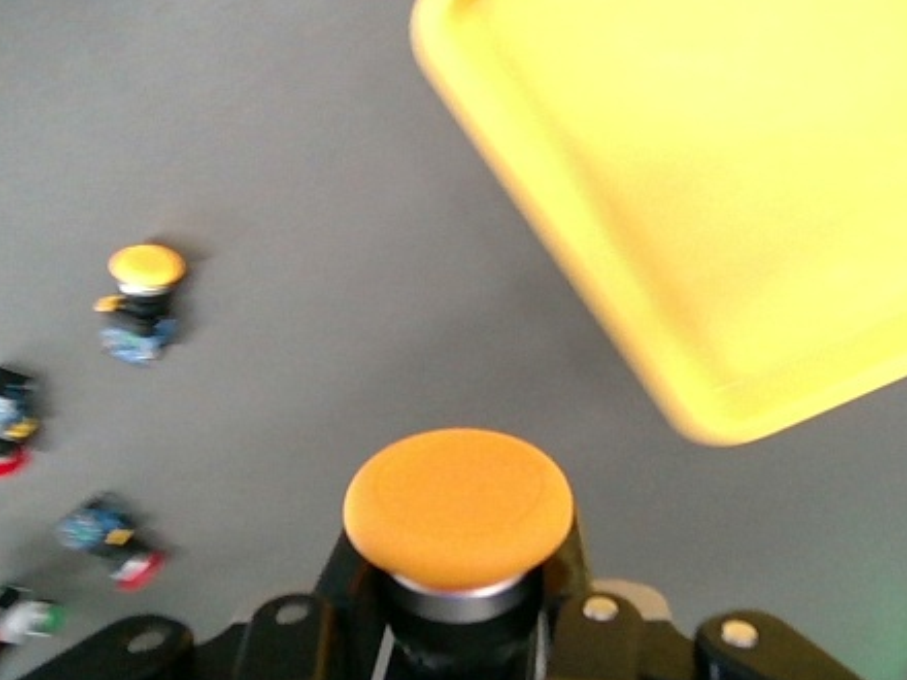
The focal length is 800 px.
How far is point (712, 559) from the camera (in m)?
0.581
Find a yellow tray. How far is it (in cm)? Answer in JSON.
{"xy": [767, 62], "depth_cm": 41.6}
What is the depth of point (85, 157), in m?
0.498
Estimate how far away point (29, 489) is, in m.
0.643
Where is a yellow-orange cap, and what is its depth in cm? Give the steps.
Pixel: (456, 510)
Edge pixels: (345, 510), (572, 510)
Span in pixels = 572 − 345 = 227 px
Real span ≈ 3.9 cm
Distance = focal length × real span / span in pixels = 800 × 3.9 / 227 = 13.7 cm
